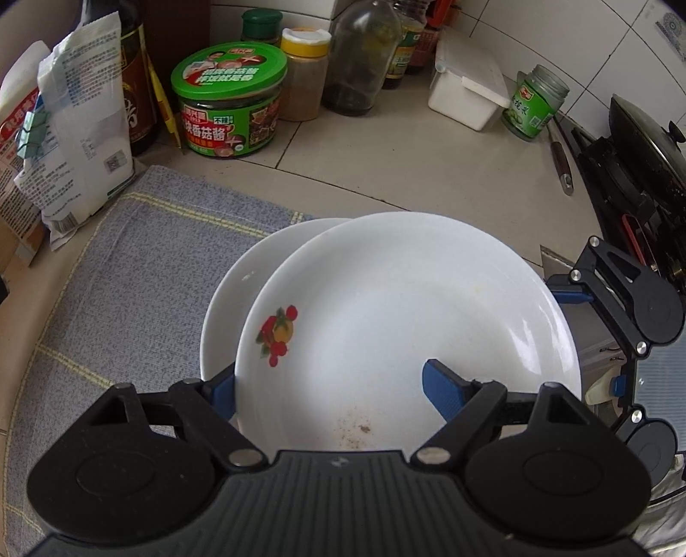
Q1. To drag the grey-blue cloth located at (129, 279) toward the middle of the image, which side of it do you hold, right or left?
A1. right

Q2. Stitching this image onto the left end of a panorama, would the grey-blue cloth located at (129, 279) sit nearer the stitch line than the far edge?
A2. no

